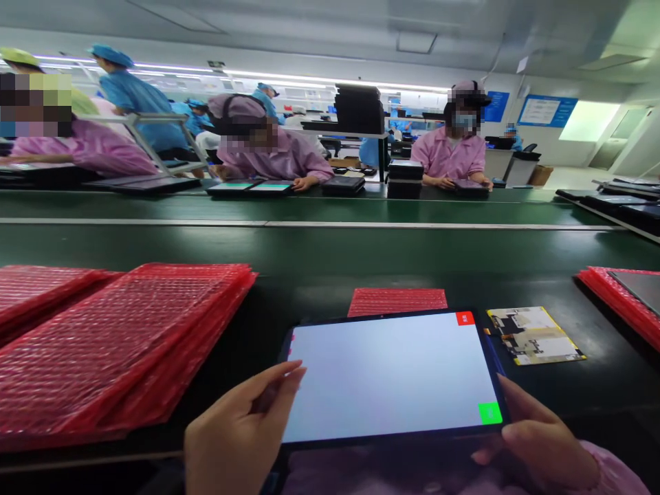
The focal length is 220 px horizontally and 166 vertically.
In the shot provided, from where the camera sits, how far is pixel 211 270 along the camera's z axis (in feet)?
1.709

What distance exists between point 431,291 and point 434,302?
3.6cm

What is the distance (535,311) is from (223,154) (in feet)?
5.389

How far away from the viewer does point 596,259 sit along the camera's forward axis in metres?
0.652

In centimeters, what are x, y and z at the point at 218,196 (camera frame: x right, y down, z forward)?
(-45.3, -30.0, 121.7)

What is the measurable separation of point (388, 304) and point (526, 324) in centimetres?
27.4

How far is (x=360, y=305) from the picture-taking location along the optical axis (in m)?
0.445

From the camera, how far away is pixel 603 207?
0.617 m

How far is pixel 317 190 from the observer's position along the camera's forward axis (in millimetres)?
1114

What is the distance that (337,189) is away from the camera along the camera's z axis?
1061 millimetres

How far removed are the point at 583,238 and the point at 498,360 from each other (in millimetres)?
1016

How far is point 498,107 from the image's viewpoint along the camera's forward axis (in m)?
4.156

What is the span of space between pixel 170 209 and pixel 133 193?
39.9 cm

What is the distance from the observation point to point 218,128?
1074 mm

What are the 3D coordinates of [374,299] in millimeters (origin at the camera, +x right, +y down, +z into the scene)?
(89, 142, 455)

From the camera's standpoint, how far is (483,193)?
0.943 meters

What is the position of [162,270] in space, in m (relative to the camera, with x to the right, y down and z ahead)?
(-0.285, 0.056, 0.544)
